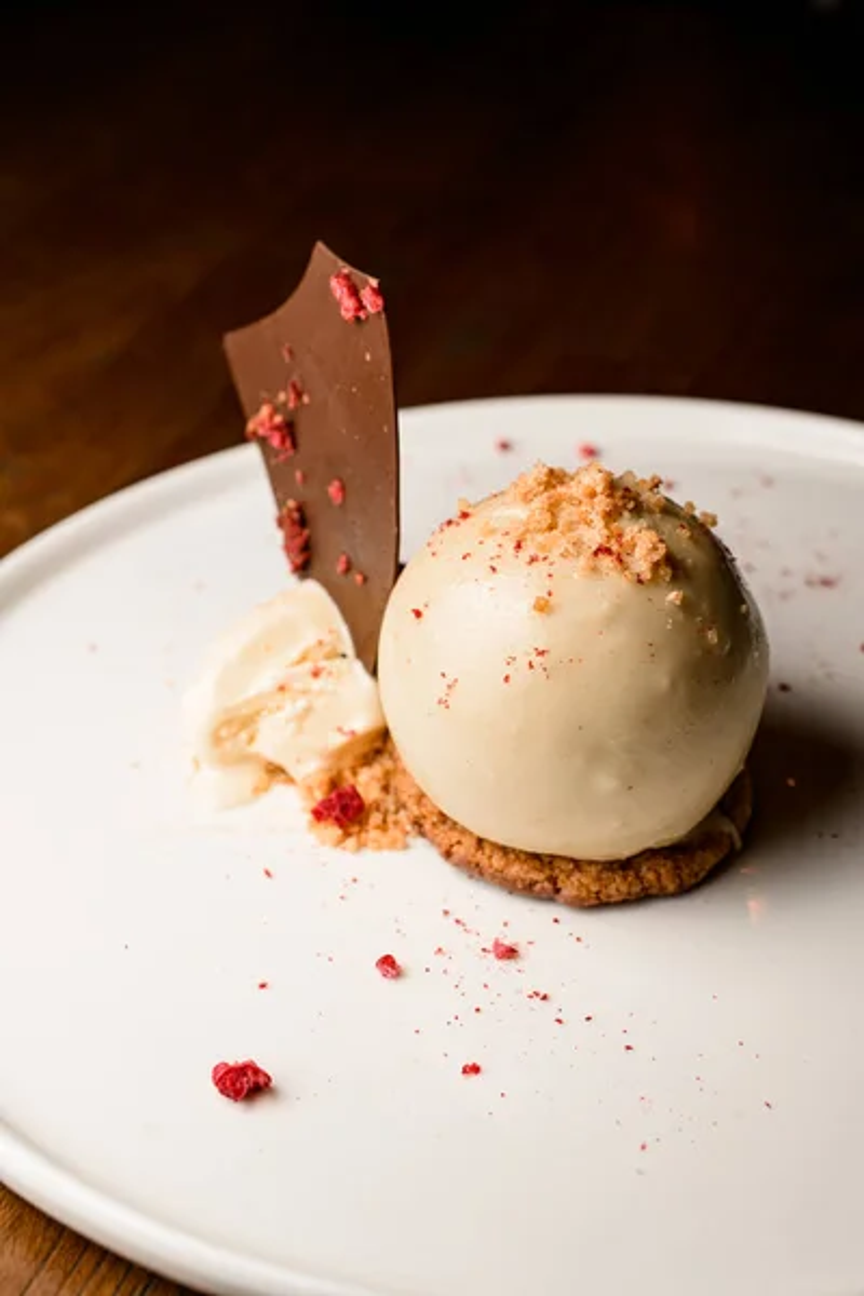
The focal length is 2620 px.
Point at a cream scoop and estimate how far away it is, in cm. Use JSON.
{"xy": [573, 668], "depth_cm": 41.6}
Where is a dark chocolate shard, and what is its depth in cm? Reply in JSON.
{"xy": [329, 437], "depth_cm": 47.2}
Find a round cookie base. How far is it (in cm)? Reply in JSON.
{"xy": [586, 873], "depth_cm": 43.4}
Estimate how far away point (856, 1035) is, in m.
0.40
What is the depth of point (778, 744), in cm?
46.4
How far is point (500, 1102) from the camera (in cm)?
39.5
